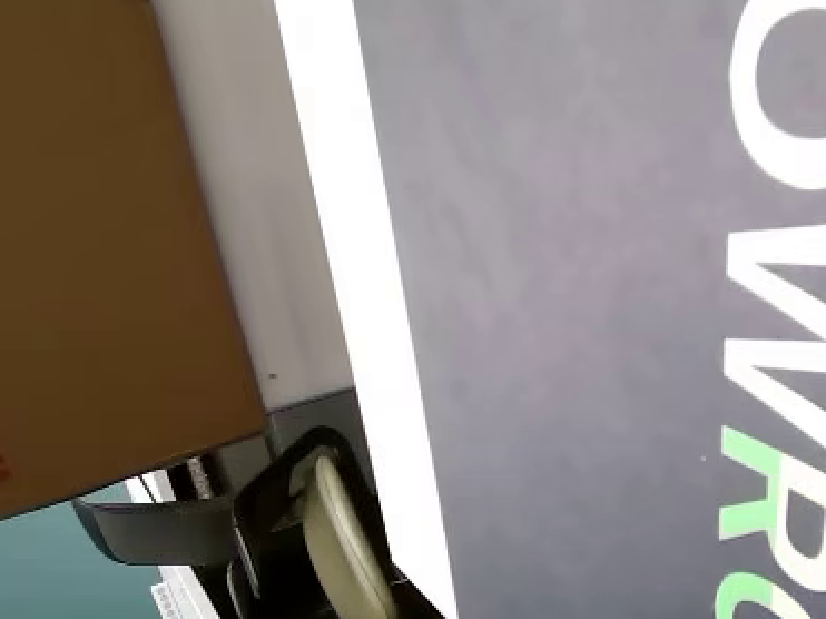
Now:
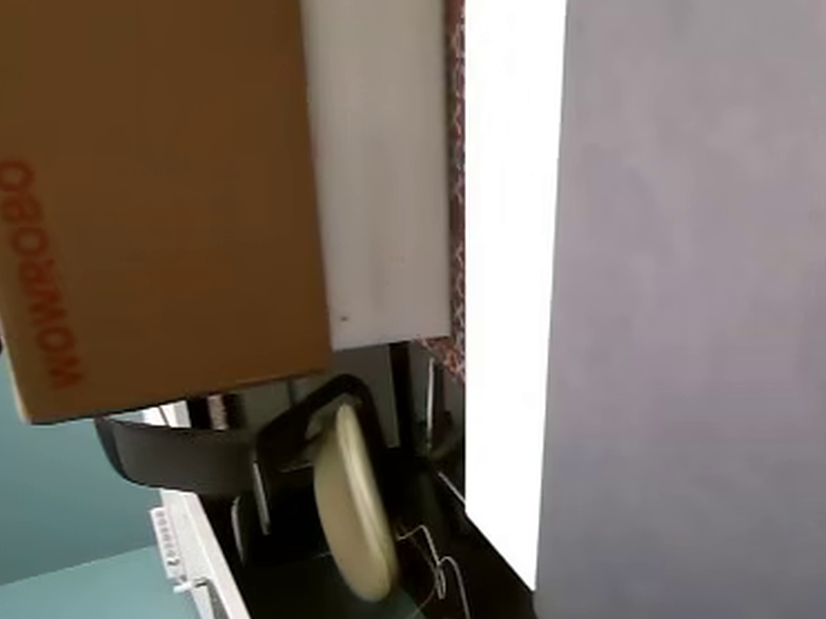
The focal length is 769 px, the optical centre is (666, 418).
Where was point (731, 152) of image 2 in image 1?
[519, 169]
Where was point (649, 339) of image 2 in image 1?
[494, 368]
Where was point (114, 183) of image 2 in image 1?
[9, 277]
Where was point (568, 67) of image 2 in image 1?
[375, 102]
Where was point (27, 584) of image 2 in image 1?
out of view
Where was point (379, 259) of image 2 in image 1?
[299, 312]
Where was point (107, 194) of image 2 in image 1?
[4, 290]
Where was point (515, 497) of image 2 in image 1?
[424, 541]
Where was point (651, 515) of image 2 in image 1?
[533, 546]
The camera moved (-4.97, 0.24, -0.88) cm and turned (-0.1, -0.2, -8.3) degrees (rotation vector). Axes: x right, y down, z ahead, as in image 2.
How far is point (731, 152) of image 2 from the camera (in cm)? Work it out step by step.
In image 1: (519, 169)
Lens distortion: small
With the camera's turn undone = (519, 169) rotated by (0.1, 0.2, 8.3) degrees = (559, 149)
Parallax in x = 559 - 731 = -172 px
Pixels from centre = 559 - 666 = -107 px
Depth = (focal length * move right - pixels from centre * move ahead) / parallax = (769 * (-4.97) - (-107) * (-0.88)) / (-172) = (-3821.93 - 94.16) / (-172) = -3916.09 / (-172) = 22.8 cm
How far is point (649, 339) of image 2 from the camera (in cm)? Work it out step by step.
In image 1: (494, 368)
Lens distortion: small
With the camera's turn undone = (494, 368) rotated by (0.1, 0.2, 8.3) degrees = (506, 343)
Parallax in x = 506 - 649 = -143 px
Pixels from centre = 506 - 666 = -160 px
Depth = (focal length * move right - pixels from centre * move ahead) / parallax = (769 * (-4.97) - (-160) * (-0.88)) / (-143) = (-3821.93 - 140.8) / (-143) = -3962.73 / (-143) = 27.7 cm
